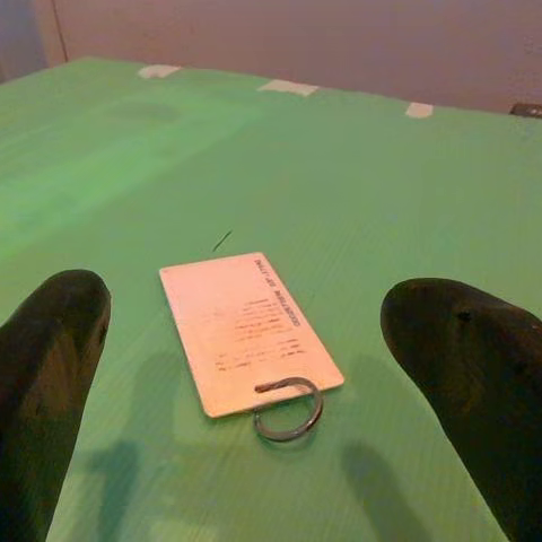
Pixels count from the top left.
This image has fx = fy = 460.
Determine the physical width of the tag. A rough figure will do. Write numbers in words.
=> five centimetres
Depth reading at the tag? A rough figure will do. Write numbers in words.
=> nineteen centimetres
